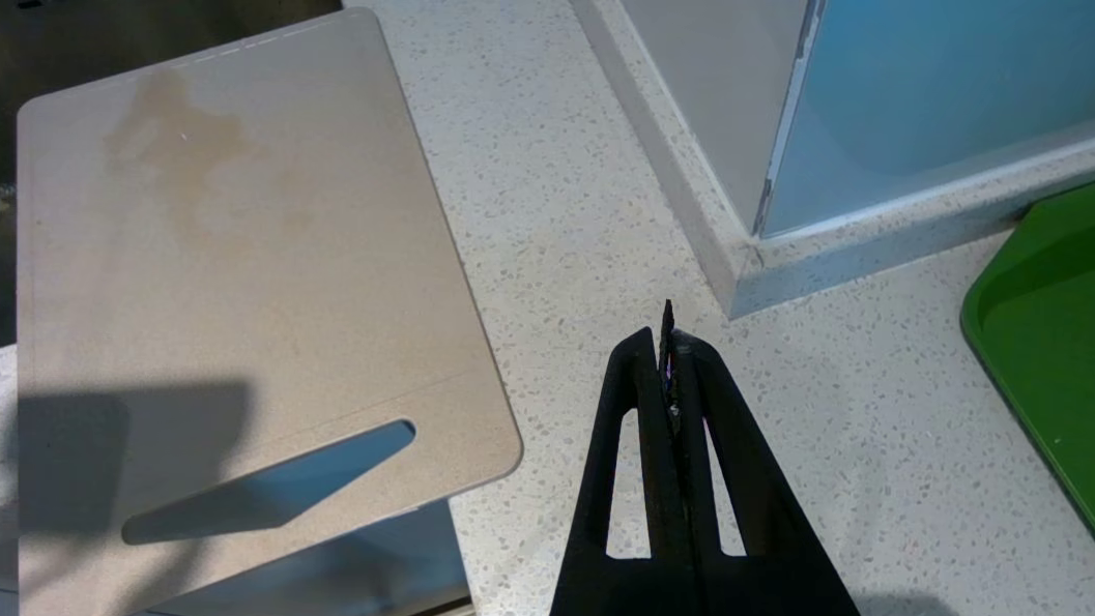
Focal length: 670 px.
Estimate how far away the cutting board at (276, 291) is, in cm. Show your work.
Real size ≈ 24.6 cm
Endpoints: (20, 379), (449, 233)
Apparent size = √((449 − 20)² + (379 − 233)²) = 453 px
Distance = focal length × real size ÷ apparent size = 670 × 24.6 ÷ 453 = 36.4 cm
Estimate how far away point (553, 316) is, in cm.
37.3
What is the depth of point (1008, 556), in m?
0.310
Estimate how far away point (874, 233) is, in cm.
35.3
